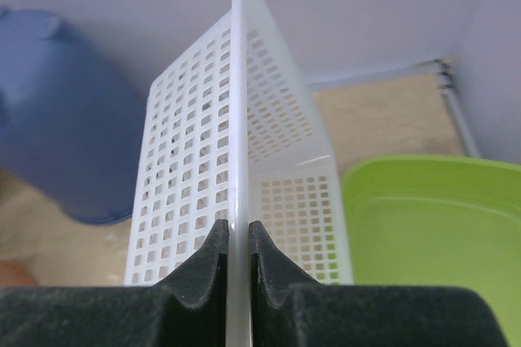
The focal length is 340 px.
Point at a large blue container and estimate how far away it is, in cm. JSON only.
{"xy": [34, 98], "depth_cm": 36.8}
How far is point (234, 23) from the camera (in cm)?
19.1
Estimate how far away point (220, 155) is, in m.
0.168
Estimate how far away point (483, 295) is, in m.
0.407
